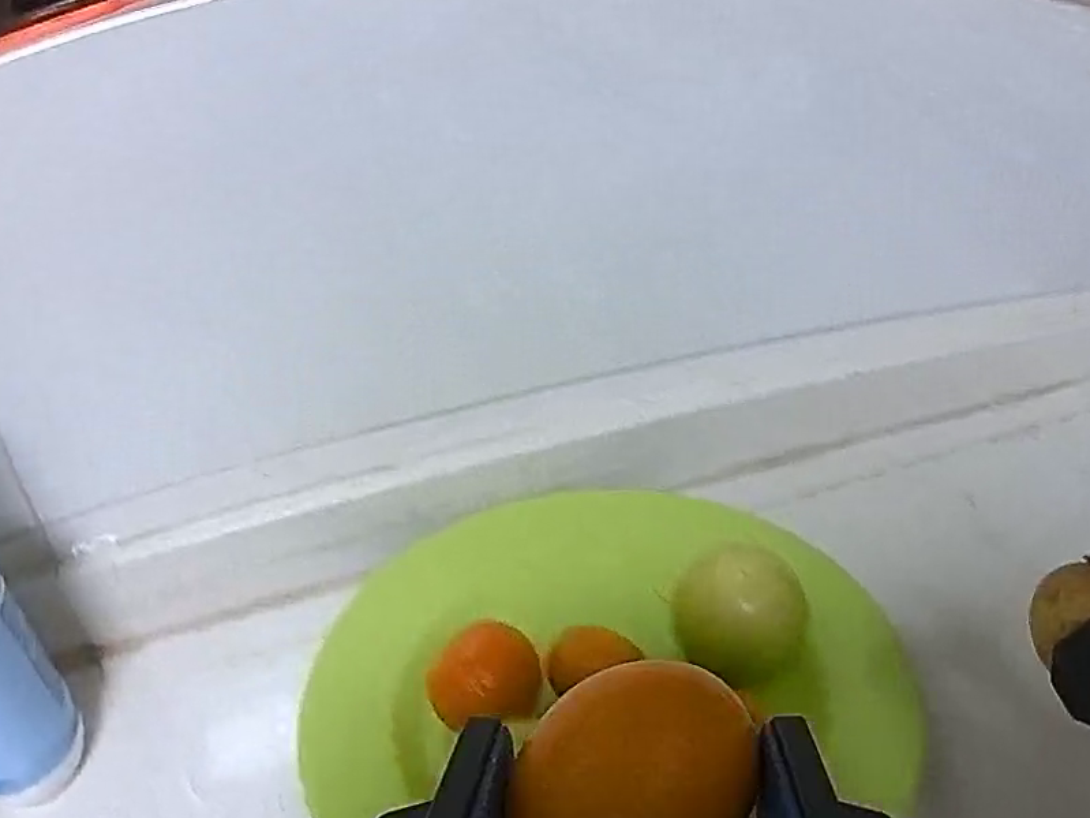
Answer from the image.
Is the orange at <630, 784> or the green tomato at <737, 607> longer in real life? the green tomato
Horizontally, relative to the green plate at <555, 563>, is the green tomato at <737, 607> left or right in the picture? right
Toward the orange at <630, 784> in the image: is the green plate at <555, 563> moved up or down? down
